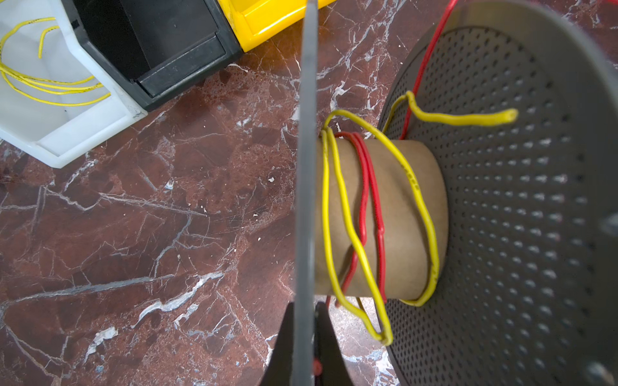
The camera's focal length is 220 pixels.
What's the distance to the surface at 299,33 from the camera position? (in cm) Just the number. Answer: 25
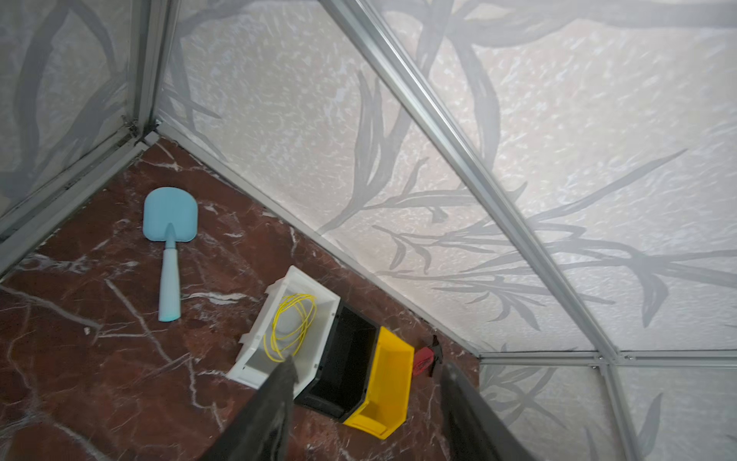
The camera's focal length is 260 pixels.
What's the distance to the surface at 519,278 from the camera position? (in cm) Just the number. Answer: 61
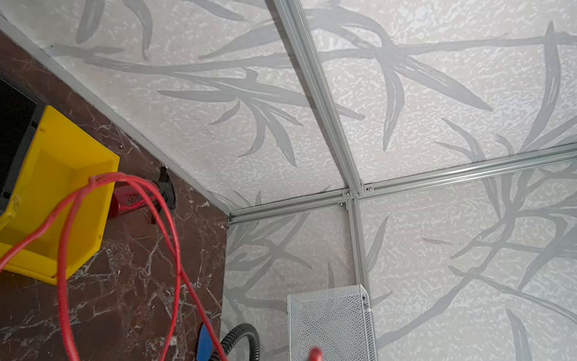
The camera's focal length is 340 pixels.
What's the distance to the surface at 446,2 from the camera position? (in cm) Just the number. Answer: 51
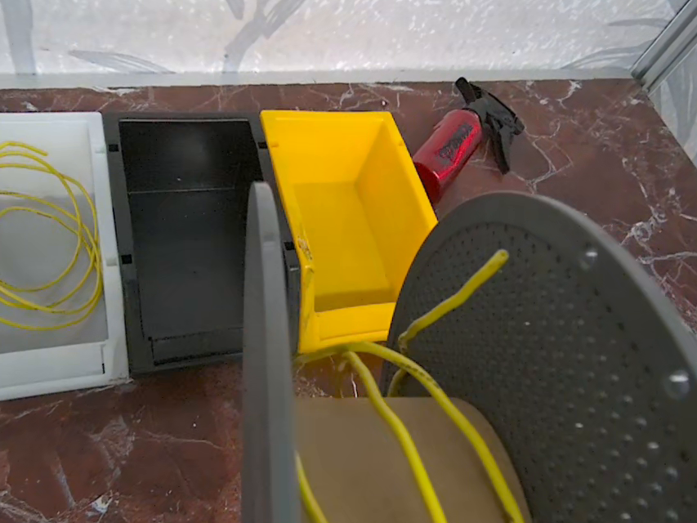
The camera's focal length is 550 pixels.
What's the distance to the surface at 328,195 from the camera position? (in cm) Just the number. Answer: 53
